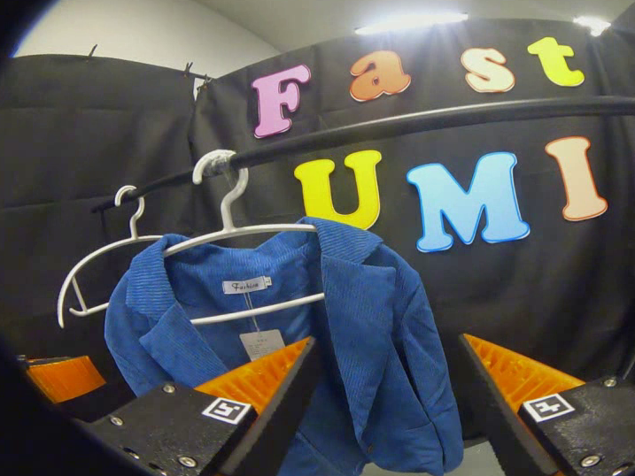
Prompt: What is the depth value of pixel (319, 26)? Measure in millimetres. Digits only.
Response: 2109

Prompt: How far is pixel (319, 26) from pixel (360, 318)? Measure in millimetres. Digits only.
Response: 3082

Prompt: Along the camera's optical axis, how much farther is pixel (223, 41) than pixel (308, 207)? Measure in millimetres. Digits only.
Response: 901

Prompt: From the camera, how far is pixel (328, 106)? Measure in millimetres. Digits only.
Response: 969

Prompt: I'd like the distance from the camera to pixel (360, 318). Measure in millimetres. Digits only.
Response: 283

